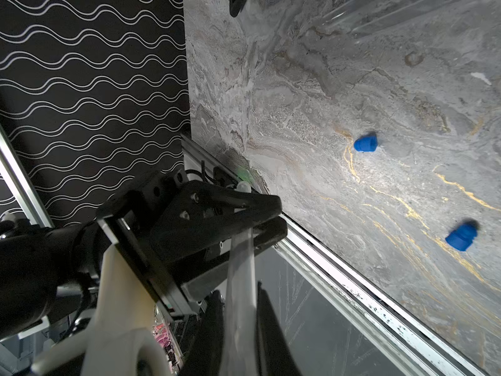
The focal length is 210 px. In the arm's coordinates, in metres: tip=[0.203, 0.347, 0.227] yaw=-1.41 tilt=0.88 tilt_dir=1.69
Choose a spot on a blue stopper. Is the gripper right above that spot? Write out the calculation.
Blue stopper: at (458, 239)
Spot straight below the gripper: (407, 177)
Error right in the picture ≈ 0.055 m
Error up in the picture ≈ -0.037 m
Picture right, in the arm's axes = (cos(yaw), sin(yaw)) = (cos(-1.41), sin(-1.41)) = (0.160, -0.987)
Picture up, in the arm's axes = (-sin(yaw), cos(yaw)) = (0.987, 0.160)
Move = error right * picture right + error up * picture up = 0.055 * (0.160, -0.987) + (-0.037) * (0.987, 0.160) = (-0.028, -0.060) m
New position = tip + move = (0.203, 0.347) + (-0.028, -0.060) = (0.175, 0.287) m
Length of the move = sqrt((-0.028)^2 + (-0.060)^2) = 0.066 m
Lined up (within 0.02 m)? 0.066 >= 0.02, so no
